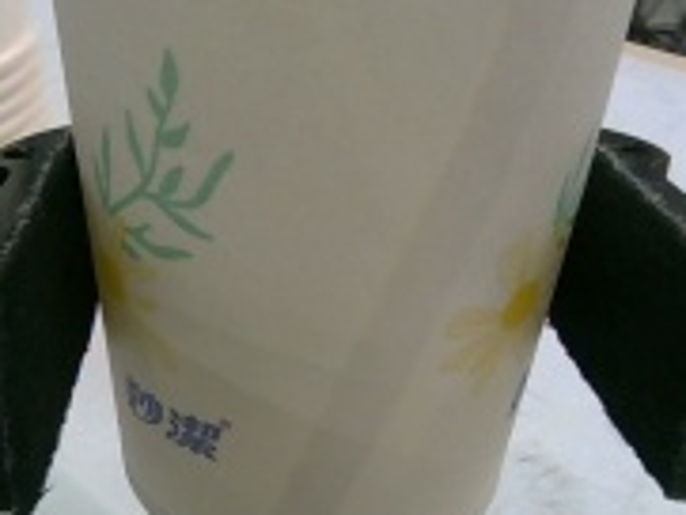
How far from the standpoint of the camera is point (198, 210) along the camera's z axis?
0.226 feet

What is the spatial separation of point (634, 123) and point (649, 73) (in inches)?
2.39

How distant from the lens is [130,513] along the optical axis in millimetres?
200

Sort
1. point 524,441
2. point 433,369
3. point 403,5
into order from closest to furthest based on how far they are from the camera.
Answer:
point 403,5 → point 433,369 → point 524,441

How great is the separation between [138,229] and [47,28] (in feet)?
1.311

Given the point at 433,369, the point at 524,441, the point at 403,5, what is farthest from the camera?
the point at 524,441

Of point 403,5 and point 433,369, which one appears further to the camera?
point 433,369

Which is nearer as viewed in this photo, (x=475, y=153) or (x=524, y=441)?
(x=475, y=153)

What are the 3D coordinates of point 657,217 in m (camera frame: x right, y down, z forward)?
(0.029, -0.004, 0.080)

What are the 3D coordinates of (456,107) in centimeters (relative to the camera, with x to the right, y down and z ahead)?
(0.9, -1.2, 6.5)

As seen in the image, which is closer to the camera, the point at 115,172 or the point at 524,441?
the point at 115,172

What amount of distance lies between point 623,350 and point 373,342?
0.028 m

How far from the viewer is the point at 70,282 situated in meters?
0.085

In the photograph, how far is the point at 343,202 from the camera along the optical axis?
67 mm

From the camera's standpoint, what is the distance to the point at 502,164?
0.070 meters

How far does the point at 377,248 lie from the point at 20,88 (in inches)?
6.13

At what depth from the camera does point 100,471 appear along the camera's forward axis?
0.684 ft

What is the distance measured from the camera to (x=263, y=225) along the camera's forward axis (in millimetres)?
68

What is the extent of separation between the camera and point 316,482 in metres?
0.085

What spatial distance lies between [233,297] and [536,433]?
0.588ft

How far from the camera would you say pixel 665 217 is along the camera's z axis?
0.079 m

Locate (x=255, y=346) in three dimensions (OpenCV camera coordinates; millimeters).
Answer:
(-8, 8, 75)

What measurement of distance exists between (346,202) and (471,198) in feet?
0.035
